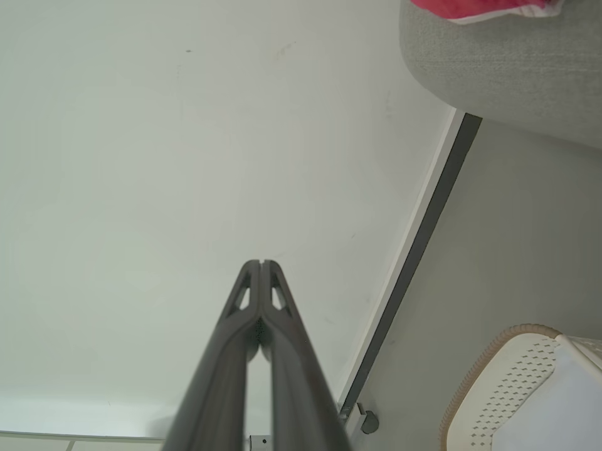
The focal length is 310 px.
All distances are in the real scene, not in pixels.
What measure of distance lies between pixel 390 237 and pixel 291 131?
350mm

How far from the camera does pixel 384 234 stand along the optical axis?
2.505 ft

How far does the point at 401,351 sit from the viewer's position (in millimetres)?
851

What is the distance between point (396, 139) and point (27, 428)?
1.457 m

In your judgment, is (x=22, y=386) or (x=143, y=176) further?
(x=22, y=386)

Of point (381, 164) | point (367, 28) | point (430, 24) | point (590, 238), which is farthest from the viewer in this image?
point (381, 164)

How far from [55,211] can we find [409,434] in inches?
39.56

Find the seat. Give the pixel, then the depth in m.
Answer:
[542,75], 0.215 m

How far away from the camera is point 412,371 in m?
0.794

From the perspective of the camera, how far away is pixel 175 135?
591mm

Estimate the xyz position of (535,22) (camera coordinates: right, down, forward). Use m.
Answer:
(0.140, -0.122, 0.200)

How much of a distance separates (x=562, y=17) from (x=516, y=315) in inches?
20.12

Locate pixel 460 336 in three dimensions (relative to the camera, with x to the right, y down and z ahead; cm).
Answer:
(33.6, 23.6, 66.7)

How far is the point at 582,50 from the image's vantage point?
0.181 metres

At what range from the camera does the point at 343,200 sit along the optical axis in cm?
70.9

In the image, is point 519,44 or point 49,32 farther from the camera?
point 49,32

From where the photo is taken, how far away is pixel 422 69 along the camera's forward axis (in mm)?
345

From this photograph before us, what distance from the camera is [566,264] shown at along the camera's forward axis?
487mm

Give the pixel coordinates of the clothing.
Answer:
(482, 9)
